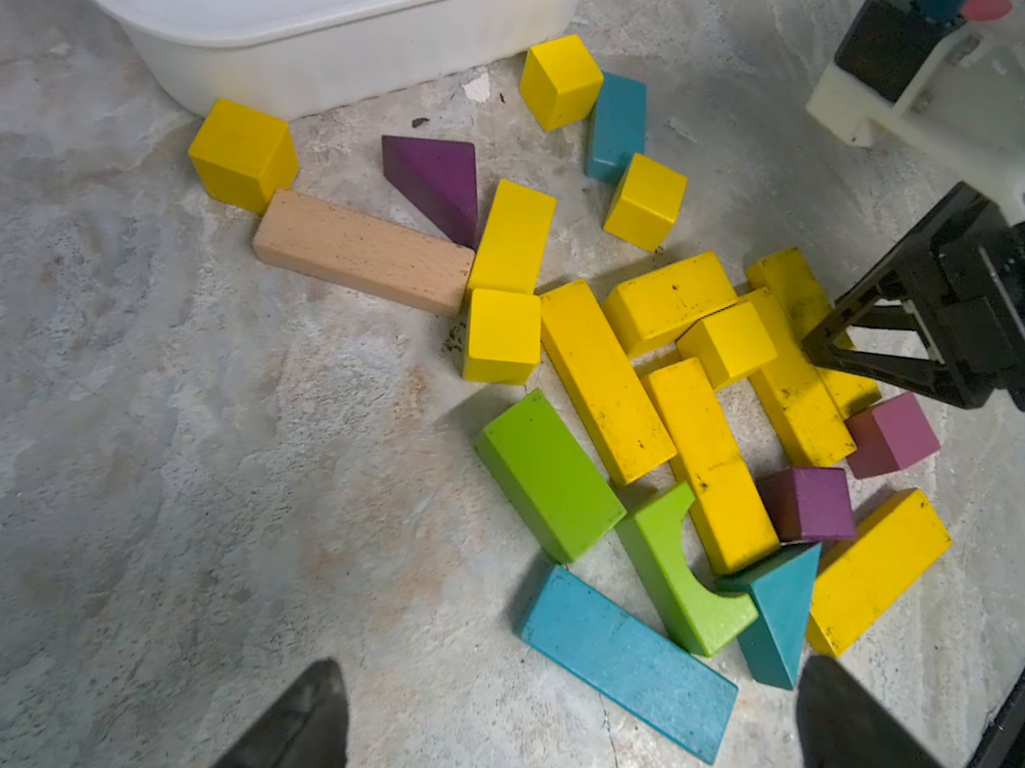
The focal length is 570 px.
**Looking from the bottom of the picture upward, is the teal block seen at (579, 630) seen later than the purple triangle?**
No.

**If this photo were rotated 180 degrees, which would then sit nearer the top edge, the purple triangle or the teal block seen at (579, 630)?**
The teal block.

